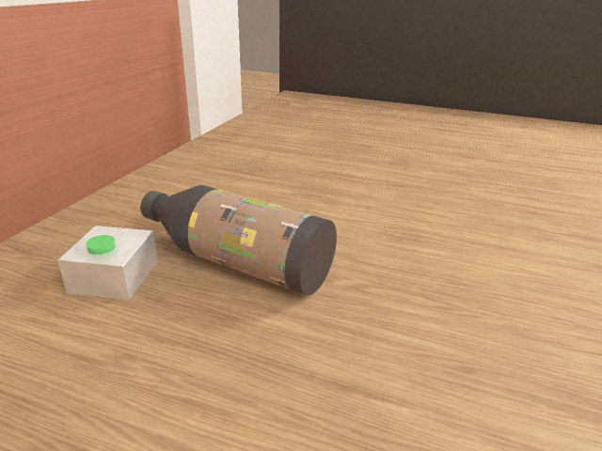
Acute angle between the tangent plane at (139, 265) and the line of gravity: 0 degrees
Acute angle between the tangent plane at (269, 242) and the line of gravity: 34 degrees
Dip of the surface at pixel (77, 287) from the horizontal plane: 90 degrees
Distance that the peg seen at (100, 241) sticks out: 0.6 centimeters
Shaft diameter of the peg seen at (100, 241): 2.4 centimeters
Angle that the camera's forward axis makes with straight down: 61 degrees
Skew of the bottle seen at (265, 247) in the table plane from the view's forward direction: 61 degrees
